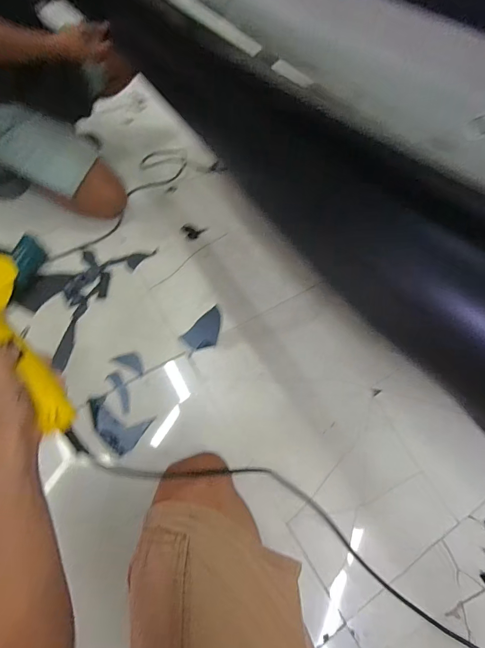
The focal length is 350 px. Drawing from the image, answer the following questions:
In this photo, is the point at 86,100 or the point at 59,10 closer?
the point at 59,10

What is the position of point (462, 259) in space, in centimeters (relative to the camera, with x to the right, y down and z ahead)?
(25.4, -7.5, 40.7)

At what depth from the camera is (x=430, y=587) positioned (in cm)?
61.1

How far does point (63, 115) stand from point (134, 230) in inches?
15.20

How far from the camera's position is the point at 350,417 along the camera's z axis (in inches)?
30.07

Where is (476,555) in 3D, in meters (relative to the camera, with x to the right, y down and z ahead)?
(0.423, 0.417, 0.633)

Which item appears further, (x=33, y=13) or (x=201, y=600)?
(x=33, y=13)

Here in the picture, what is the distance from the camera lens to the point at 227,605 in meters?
0.37

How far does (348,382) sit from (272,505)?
0.31m

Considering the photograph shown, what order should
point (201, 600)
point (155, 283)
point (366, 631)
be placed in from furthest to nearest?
point (155, 283) → point (366, 631) → point (201, 600)

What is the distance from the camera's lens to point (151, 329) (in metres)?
0.90

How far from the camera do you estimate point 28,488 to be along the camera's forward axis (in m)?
0.32

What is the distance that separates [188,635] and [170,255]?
86.9 cm

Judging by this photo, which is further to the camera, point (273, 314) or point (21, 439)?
point (273, 314)

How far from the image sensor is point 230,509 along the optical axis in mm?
440

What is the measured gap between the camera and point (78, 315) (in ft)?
3.01

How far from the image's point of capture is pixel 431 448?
748mm

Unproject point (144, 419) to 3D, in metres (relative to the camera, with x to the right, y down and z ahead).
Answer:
(-0.215, 0.209, 0.769)

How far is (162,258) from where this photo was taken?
40.36 inches

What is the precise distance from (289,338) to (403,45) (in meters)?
0.57

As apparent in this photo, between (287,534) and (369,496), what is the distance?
0.579ft

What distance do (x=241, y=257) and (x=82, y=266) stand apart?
0.45m

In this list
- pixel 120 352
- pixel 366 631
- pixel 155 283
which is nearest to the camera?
pixel 366 631
